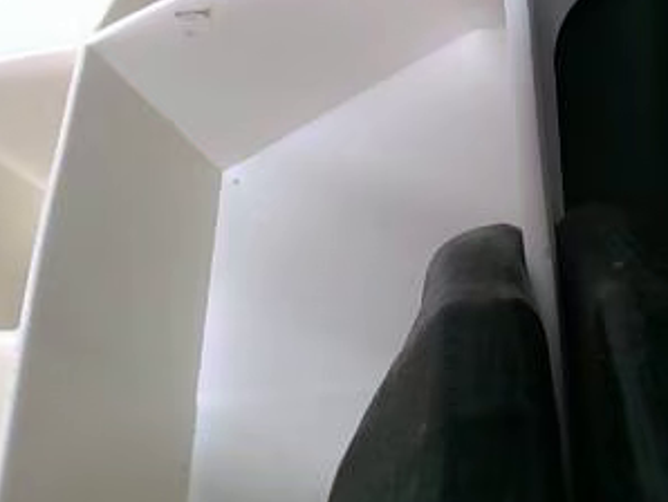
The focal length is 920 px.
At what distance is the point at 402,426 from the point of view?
0.214 ft

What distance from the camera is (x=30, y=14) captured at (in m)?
0.184

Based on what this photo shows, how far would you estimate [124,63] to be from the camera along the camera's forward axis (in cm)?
13.2

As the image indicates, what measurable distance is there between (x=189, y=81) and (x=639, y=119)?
0.211 feet

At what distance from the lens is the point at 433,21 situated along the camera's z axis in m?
0.129

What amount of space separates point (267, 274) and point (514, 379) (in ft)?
0.239

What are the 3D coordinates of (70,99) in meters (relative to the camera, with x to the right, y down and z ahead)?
(-0.035, -0.021, 0.128)

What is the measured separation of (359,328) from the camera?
0.124 meters

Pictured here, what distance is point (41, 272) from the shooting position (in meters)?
0.117

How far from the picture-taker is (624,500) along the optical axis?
2.33 inches

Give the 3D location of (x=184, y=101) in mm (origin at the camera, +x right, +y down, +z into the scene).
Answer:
(-22, -22, 137)

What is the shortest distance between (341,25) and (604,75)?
0.124ft

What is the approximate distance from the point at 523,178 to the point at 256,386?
5.6 cm

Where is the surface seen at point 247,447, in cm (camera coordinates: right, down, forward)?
(-1.1, 2.5, 12.4)

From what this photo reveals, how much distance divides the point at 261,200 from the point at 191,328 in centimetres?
2.1

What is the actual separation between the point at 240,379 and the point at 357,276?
2.1 centimetres

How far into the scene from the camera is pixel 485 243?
0.279ft

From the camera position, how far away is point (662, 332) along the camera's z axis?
6.4cm
